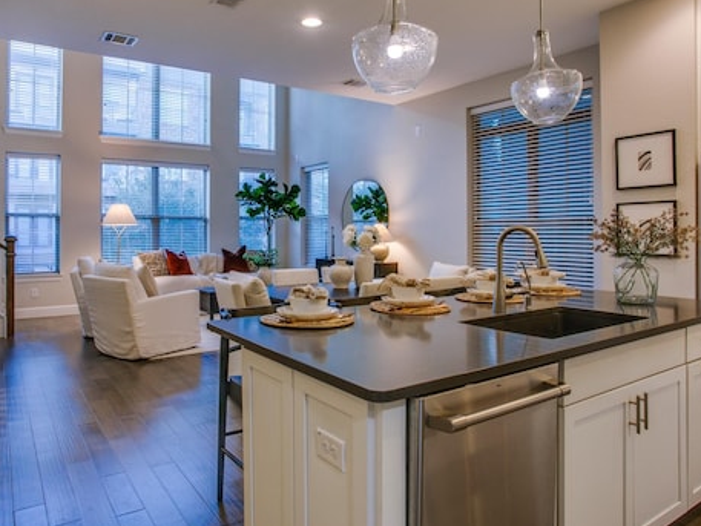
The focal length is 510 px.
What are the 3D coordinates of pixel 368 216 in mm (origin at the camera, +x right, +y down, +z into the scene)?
(251, -661, 7203)

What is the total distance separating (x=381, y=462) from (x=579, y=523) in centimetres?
89

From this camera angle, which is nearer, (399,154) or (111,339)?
(111,339)

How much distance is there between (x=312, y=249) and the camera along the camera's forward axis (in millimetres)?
8996

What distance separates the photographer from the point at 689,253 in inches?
140

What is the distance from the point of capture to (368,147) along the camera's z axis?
7361mm

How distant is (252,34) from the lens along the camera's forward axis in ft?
13.5

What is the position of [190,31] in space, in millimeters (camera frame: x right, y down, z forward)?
(-1316, -1910, 4007)

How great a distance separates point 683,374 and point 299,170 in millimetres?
7746

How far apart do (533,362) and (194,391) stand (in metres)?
3.02

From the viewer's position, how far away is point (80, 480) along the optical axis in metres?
2.49

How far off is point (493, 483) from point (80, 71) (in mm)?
8148

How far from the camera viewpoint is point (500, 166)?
223 inches

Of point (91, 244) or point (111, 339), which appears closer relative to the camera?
point (111, 339)

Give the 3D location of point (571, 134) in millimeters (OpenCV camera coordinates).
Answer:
(2144, -1264, 5035)

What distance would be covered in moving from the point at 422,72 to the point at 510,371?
1.61 m

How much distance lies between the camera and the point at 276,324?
1.81 metres

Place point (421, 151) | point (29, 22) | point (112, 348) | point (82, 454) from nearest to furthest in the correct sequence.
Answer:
1. point (82, 454)
2. point (29, 22)
3. point (112, 348)
4. point (421, 151)

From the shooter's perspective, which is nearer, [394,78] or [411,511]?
[411,511]

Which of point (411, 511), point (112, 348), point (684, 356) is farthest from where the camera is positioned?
point (112, 348)

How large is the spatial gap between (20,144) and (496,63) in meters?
6.46

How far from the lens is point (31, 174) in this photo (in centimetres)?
709

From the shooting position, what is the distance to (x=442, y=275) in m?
5.55
